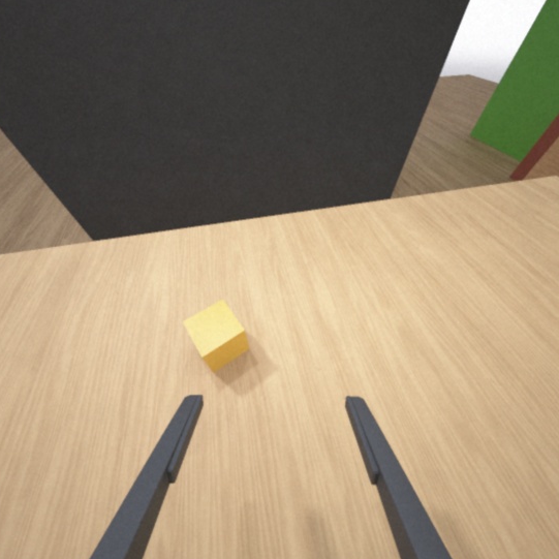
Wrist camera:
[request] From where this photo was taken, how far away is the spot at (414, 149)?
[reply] 2243 mm.
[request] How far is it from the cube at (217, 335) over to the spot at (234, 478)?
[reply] 86 mm.
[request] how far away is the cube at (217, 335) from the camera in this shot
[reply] 164 mm.
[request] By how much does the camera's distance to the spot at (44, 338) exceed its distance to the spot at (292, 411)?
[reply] 36 mm.
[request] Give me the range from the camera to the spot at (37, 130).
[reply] 451 mm.
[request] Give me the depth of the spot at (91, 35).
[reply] 377 mm.
